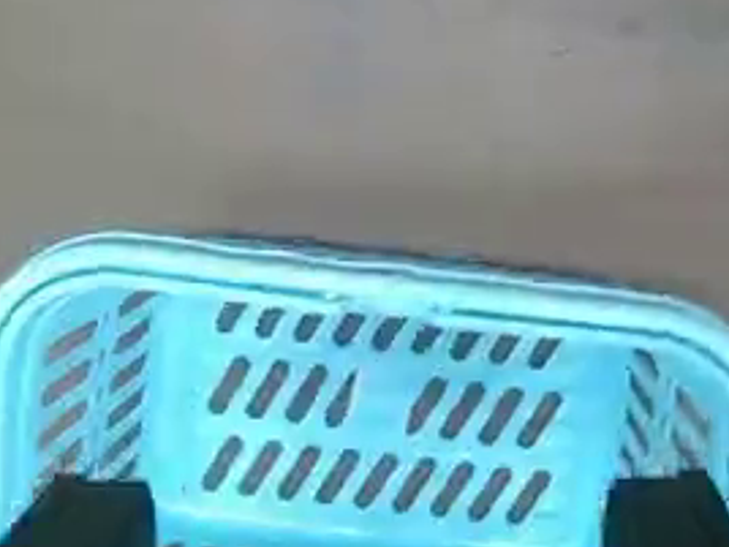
Query: How far away does the point at (x=360, y=178) sit from the point where this was shot? Tell me briefly.
Result: 57.6 cm.
Query: Say how far the point at (x=183, y=436) is from the point at (x=360, y=178). Tell me briefly.
Result: 17.8 cm or so.
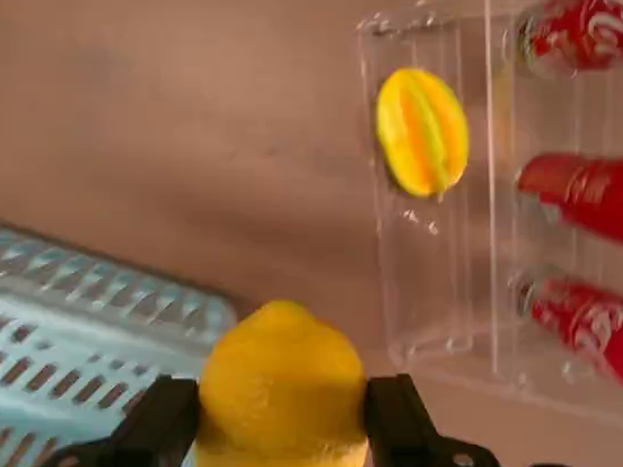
Query: How far away does the plain round yellow fruit @ (x=282, y=371) sit from the point where this was shot? Tell me briefly.
Result: 12.5 cm.
Query: Say how far the point at (x=326, y=403) is from the plain round yellow fruit @ (x=282, y=371). Tell me briefly.
Result: 1.6 cm or so.
